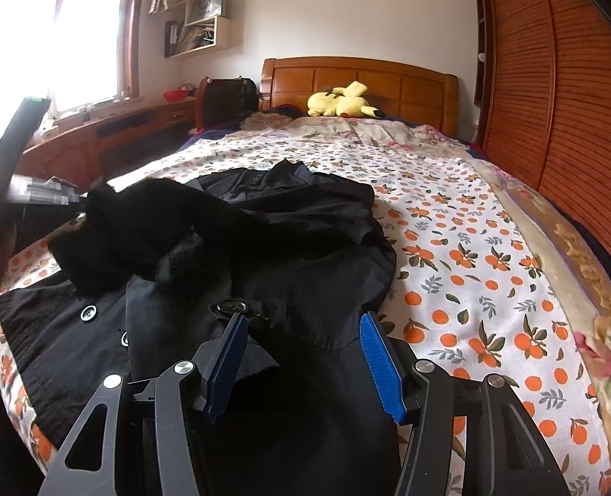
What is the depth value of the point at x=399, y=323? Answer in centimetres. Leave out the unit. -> 24.6
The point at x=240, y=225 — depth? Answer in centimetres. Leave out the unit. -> 28.3
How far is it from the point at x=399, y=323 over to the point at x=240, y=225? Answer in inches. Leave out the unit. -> 8.1
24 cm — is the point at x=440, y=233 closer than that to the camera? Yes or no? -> No
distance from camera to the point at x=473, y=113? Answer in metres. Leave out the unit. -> 1.451
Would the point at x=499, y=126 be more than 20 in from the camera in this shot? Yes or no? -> Yes
